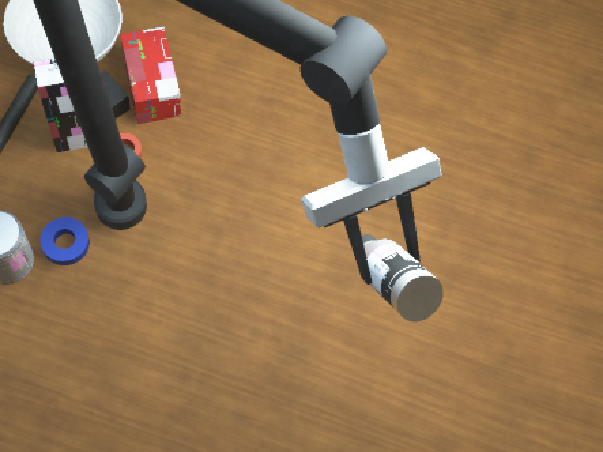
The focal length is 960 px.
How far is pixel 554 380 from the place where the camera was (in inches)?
55.99

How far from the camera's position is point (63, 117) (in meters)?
1.396

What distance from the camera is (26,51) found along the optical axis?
1.529 m

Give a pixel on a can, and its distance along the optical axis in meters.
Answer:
(0, 247), 1.305 meters

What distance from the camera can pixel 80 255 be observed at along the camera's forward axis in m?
1.412

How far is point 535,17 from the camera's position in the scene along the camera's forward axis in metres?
1.672

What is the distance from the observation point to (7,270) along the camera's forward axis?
4.417ft

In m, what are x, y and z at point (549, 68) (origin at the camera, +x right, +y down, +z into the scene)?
(0.417, -0.266, 1.633)

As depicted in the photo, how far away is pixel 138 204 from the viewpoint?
4.688 ft

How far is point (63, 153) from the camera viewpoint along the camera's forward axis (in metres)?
1.489

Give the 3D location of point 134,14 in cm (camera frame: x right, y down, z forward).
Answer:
(-28.3, -35.8, 160.0)
